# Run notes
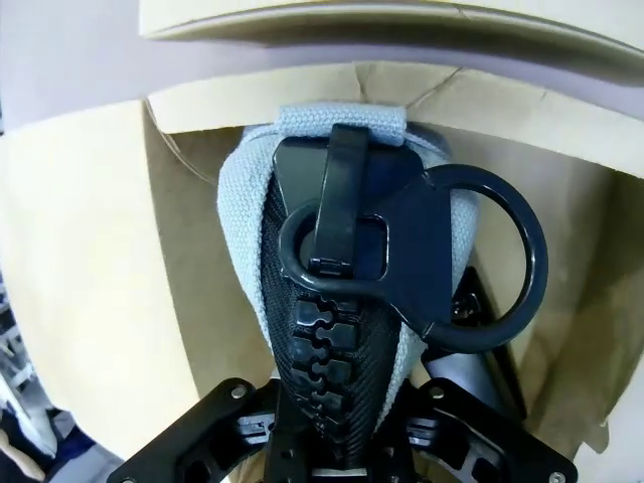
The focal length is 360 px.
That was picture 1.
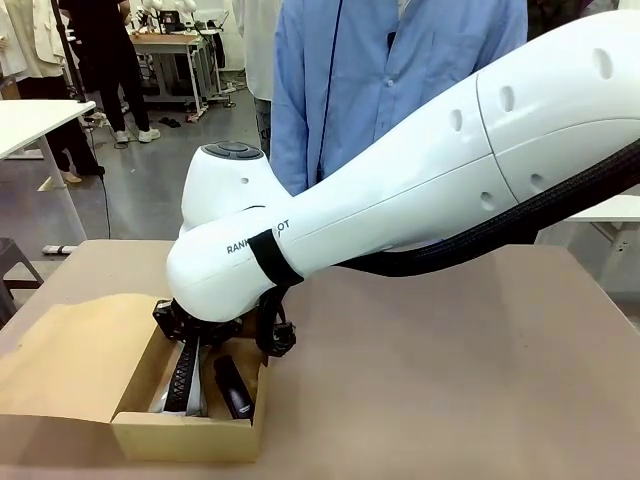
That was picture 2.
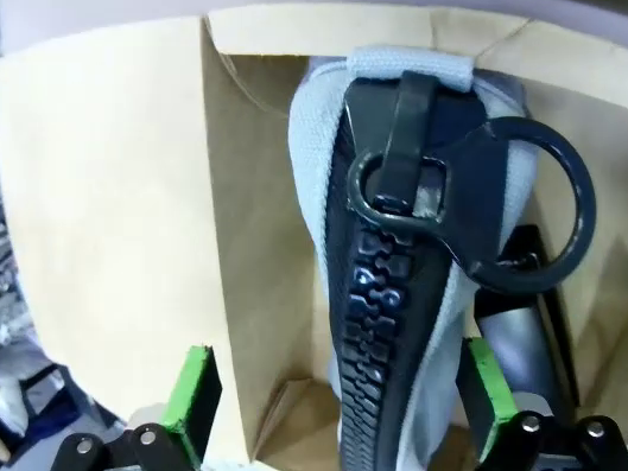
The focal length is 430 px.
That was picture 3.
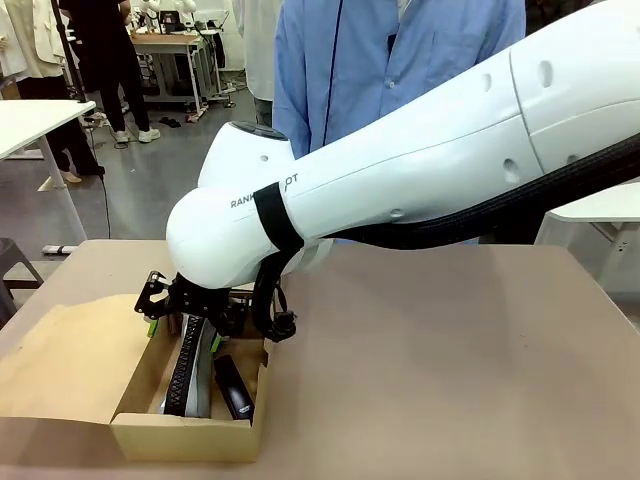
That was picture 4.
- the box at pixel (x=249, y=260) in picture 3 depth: 192mm
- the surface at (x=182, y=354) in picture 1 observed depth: 153mm
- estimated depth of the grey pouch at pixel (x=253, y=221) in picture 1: 81mm
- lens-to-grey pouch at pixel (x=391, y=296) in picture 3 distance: 113mm
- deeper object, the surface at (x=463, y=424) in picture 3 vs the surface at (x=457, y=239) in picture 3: The surface at (x=463, y=424) in picture 3
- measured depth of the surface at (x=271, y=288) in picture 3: 217mm
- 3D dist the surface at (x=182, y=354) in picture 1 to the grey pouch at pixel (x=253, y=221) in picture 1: 102mm
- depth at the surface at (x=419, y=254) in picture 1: 73mm
